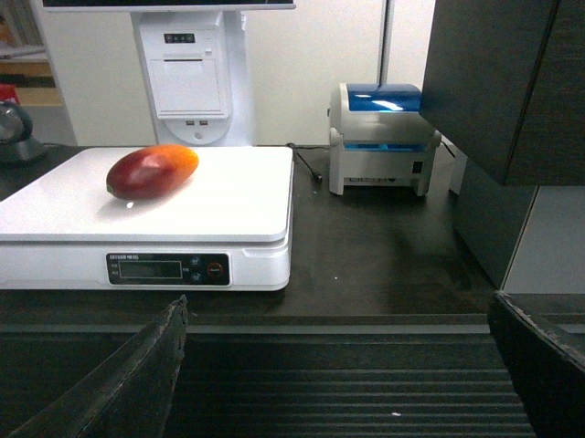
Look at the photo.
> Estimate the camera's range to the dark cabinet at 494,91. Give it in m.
0.321 metres
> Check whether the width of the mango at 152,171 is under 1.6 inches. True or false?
false
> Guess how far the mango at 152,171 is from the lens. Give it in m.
0.420 metres
